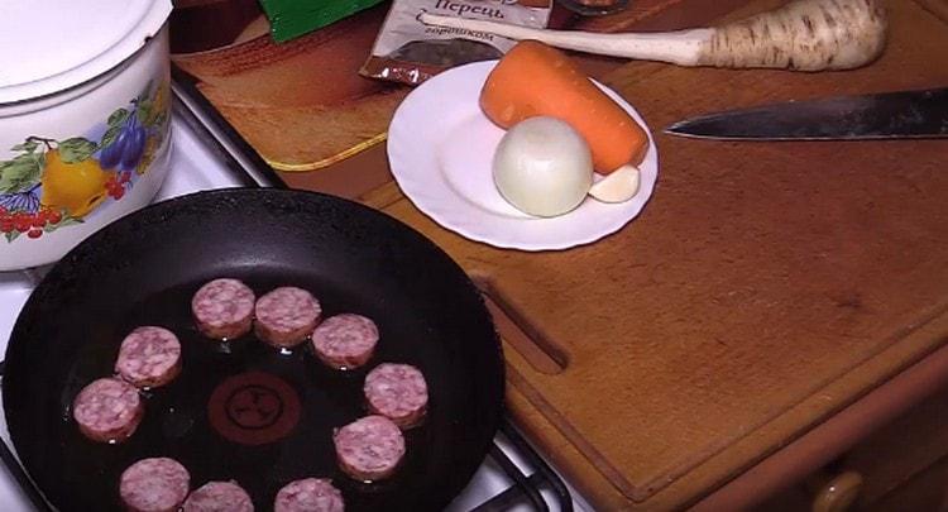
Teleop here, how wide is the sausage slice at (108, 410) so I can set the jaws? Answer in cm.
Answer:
approx. 3.9 cm
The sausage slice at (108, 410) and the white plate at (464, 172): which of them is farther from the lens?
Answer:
the white plate
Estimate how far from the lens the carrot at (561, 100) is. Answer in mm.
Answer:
approx. 1390 mm
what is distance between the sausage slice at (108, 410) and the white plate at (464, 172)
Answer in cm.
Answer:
approx. 29.7 cm
